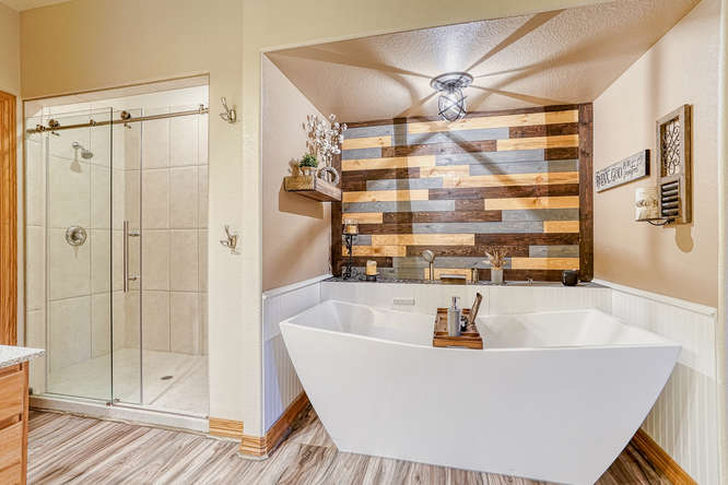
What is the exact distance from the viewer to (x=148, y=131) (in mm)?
3480

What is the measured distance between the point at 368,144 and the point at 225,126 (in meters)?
1.38

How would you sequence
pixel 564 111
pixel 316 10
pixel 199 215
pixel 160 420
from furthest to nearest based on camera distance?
pixel 199 215 → pixel 564 111 → pixel 160 420 → pixel 316 10

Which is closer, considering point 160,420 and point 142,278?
point 160,420

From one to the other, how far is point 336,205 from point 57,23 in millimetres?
2462

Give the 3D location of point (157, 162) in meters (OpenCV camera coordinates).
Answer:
(-2.16, -0.84, 3.52)

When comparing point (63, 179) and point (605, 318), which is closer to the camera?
point (605, 318)

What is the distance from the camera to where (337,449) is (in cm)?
203

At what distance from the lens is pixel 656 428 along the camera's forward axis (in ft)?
6.17

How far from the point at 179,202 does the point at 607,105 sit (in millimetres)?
3879

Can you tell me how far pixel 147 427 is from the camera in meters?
2.28

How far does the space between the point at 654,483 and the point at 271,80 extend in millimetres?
3086

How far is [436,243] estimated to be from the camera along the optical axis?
9.86 ft

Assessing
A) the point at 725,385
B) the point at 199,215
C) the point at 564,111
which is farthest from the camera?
the point at 199,215

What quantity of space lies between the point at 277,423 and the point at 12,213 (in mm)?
2456

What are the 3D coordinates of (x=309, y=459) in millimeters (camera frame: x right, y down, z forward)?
(-313, 1256, 1942)

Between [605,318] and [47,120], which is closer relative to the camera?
[605,318]

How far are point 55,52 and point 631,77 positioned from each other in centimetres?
400

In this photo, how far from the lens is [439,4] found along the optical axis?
5.76ft

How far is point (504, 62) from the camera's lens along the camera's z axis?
209cm

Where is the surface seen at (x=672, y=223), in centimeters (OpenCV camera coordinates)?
(162, -10, 176)

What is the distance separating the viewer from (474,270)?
2.75 meters

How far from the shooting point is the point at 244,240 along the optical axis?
6.61 ft
